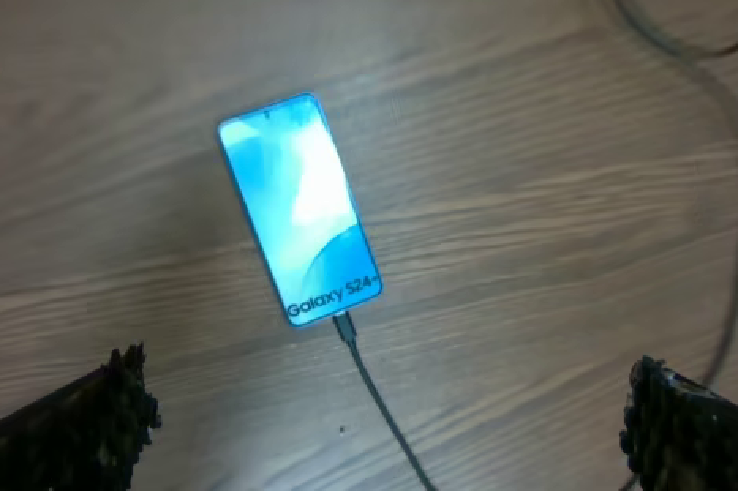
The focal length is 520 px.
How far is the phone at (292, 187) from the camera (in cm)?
37.9
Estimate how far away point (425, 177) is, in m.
0.403
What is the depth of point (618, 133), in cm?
43.9
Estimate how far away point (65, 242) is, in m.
0.349
